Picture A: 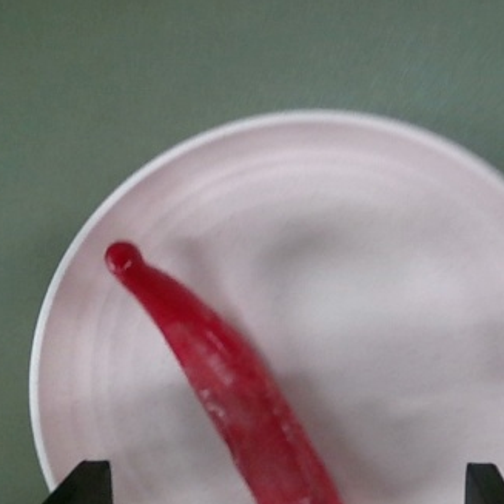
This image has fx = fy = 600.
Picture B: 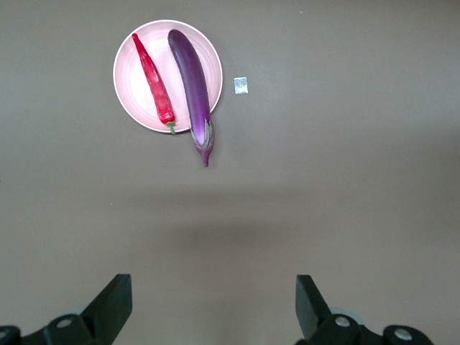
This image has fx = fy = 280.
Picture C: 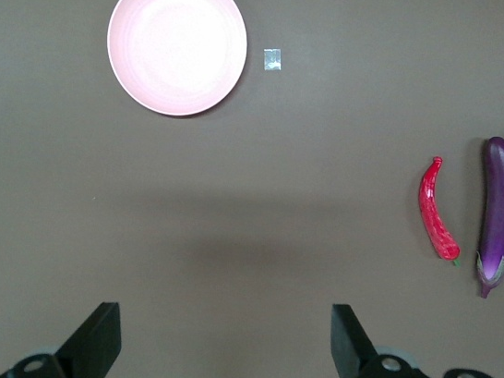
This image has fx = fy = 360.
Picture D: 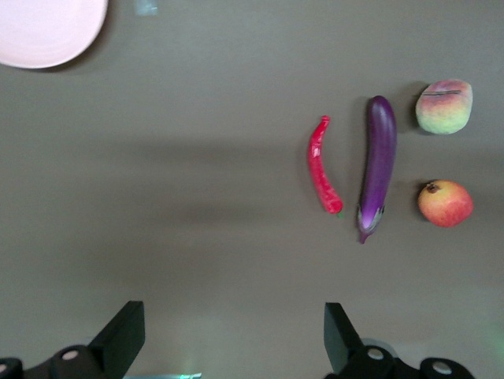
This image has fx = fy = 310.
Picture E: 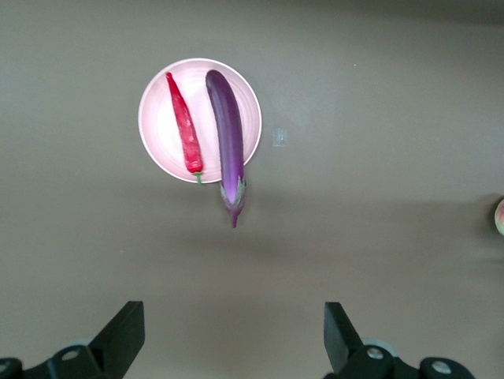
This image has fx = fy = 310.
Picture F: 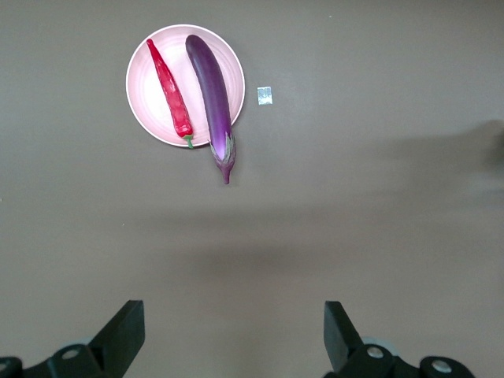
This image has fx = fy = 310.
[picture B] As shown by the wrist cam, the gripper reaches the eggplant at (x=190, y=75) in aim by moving up.
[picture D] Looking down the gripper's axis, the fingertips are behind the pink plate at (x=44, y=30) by 23 cm.
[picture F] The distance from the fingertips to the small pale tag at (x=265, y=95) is 44 cm.
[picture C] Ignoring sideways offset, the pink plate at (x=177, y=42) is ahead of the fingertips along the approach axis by 37 cm.
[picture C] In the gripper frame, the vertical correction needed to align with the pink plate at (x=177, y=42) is 22 cm up.
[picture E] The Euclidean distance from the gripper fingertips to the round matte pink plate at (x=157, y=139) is 40 cm.
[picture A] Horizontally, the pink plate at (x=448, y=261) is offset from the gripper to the right.
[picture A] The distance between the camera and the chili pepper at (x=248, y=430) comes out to 21 cm.
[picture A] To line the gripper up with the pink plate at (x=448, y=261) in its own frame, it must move 5 cm up.
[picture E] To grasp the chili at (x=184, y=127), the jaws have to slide left.
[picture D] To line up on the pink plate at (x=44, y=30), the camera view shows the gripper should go up.
